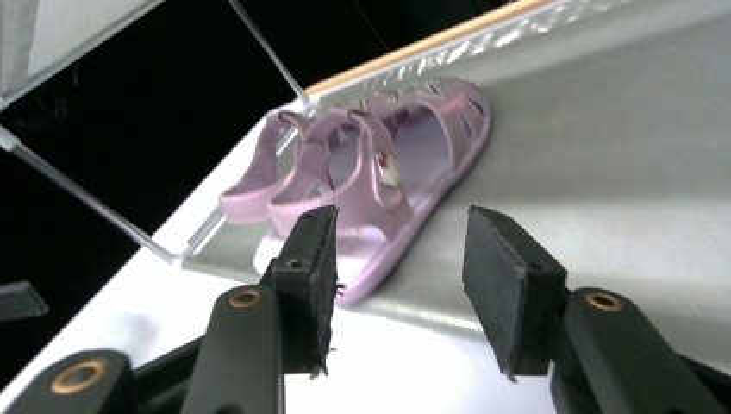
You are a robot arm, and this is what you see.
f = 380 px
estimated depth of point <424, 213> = 20 cm
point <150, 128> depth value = 106 cm
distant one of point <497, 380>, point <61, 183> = point <61, 183>
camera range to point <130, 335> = 34 cm
